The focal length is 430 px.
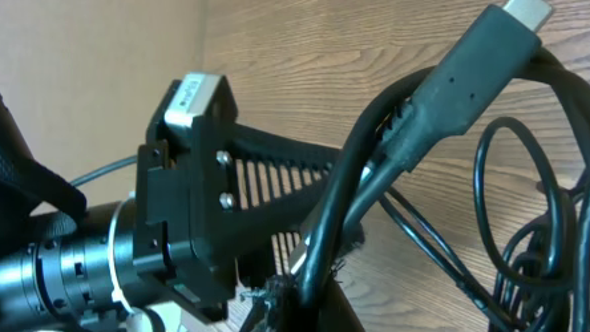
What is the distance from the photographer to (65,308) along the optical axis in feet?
0.70

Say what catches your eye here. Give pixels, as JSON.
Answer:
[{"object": "small plug", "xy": [518, 7]}]

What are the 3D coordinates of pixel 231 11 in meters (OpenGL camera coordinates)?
(-0.120, 0.297, -0.816)

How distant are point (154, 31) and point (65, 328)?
73.4cm

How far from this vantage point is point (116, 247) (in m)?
0.21

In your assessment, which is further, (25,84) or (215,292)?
(25,84)

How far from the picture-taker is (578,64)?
0.34 m

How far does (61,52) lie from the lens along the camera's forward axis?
2.501 feet

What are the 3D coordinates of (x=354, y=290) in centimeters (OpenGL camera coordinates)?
(7.4, -15.2, -53.8)

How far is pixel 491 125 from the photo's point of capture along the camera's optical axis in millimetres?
344

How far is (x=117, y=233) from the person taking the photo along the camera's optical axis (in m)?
0.21

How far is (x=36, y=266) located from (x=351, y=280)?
396mm

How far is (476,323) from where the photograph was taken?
1.335 ft

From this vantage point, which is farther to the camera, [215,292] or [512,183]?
[512,183]

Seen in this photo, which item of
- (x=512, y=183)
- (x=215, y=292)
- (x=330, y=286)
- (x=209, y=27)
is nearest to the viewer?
(x=330, y=286)

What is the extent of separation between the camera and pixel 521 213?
0.37 metres

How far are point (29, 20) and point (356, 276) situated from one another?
0.67m
